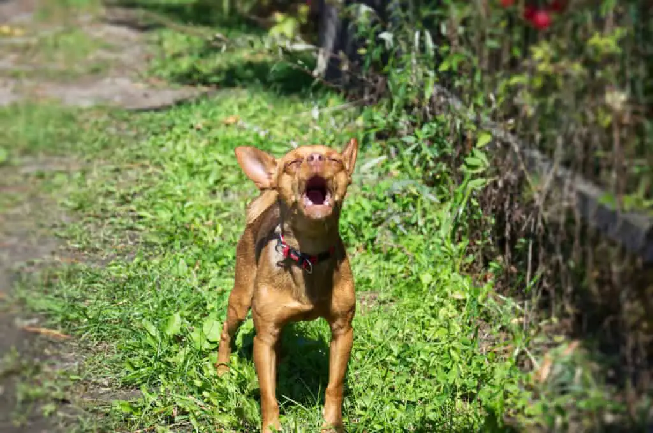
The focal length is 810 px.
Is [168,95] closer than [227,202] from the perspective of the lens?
No

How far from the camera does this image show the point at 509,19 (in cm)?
466

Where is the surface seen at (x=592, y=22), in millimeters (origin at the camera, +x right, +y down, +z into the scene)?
(1054, -768, 3223)

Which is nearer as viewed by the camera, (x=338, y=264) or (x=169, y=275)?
(x=338, y=264)

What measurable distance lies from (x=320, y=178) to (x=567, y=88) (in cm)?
109

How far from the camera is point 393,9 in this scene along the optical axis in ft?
22.3

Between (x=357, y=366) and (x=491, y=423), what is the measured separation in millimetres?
962

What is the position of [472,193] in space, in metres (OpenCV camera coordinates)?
(0.96, -0.15, 5.34)

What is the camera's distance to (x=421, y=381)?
4.15 meters

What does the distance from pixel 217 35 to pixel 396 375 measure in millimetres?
3849

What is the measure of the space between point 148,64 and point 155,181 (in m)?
4.13

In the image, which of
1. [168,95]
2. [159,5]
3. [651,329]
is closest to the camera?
[651,329]

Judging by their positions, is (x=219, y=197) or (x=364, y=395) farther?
(x=219, y=197)

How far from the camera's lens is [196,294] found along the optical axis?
16.3 ft

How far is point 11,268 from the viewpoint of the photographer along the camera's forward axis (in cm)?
529

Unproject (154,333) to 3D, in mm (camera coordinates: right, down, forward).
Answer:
(-930, 633, 4387)

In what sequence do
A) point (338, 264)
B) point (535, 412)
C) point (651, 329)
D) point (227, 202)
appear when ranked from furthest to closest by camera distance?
point (227, 202) → point (338, 264) → point (535, 412) → point (651, 329)

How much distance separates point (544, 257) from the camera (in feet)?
15.0

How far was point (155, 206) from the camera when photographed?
626 centimetres

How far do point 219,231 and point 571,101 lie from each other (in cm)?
309

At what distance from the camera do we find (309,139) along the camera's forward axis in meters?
7.28

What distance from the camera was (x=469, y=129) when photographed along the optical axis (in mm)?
5492

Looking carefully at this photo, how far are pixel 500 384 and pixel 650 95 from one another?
5.80 feet
